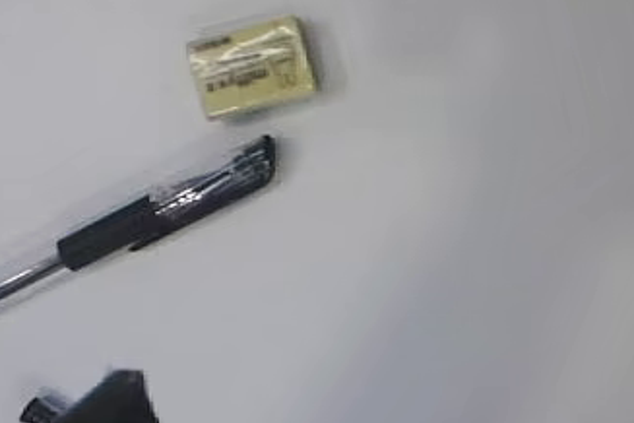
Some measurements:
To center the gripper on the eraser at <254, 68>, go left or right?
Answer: left
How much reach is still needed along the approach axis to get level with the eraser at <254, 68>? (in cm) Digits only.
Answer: 15.5
